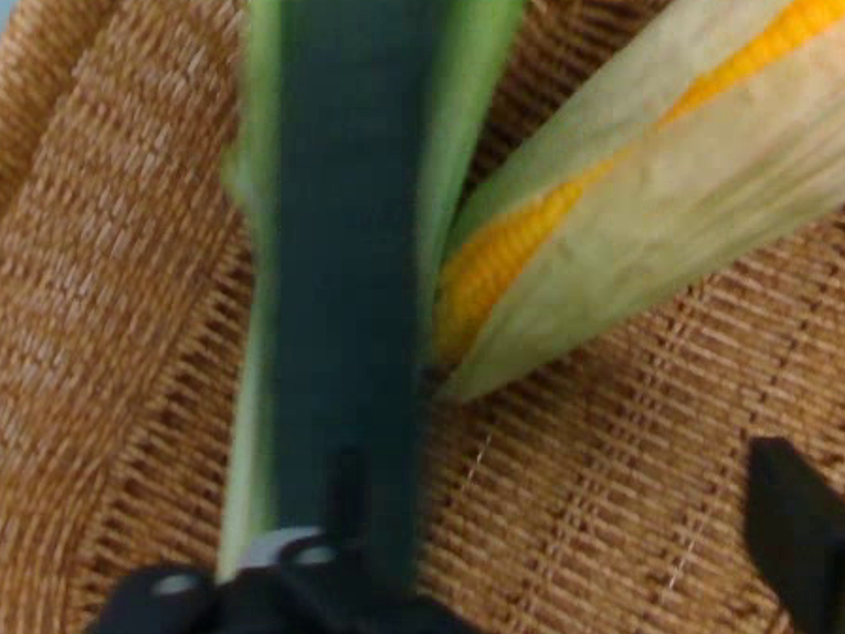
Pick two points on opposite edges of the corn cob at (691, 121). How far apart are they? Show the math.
Actual size ≈ 5.0 cm
Endpoints: (640, 32), (763, 244)
Size in pixels = √((763 − 640)² + (244 − 32)²) = 245 px
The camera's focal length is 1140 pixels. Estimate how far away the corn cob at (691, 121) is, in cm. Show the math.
Distance from the camera = focal length × actual size / size in pixels = 1140 × 5.0 / 245 = 23.3 cm
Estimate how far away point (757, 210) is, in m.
0.23
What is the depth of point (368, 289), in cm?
25.7
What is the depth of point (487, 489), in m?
0.29
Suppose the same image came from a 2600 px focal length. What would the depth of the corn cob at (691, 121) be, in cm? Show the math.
Distance from the camera = focal length × actual size / size in pixels = 2600 × 5.0 / 245 = 53.1 cm
